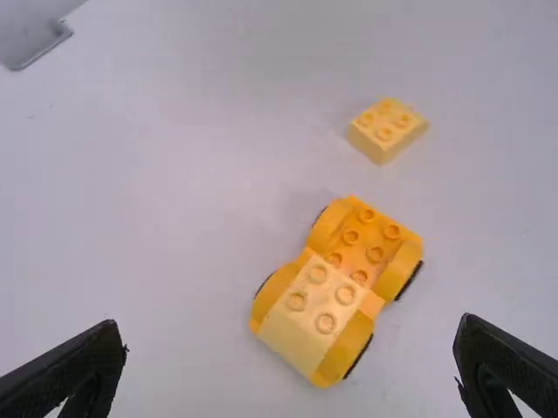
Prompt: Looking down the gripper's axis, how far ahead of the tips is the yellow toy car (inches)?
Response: 2.2 inches

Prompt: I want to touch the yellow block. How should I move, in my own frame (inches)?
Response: Right by 2.6 inches, up by 0.9 inches and forward by 5.9 inches

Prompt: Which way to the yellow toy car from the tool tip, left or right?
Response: Right

